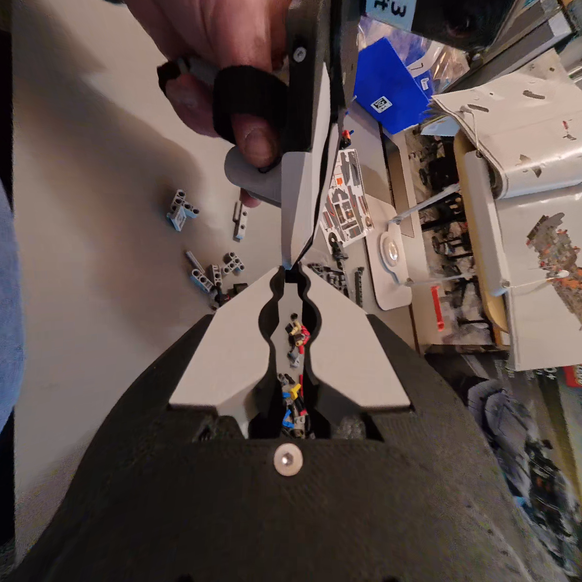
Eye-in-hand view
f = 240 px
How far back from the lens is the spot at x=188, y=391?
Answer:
The depth is 6.7 cm.
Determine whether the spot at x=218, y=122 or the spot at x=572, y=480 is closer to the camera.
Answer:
The spot at x=218, y=122, by the look of it.
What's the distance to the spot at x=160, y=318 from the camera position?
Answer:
Its depth is about 19.5 cm.
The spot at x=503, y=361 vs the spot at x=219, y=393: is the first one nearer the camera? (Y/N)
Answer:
N.
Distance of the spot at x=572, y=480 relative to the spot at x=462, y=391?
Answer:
Close to 18.2 cm.
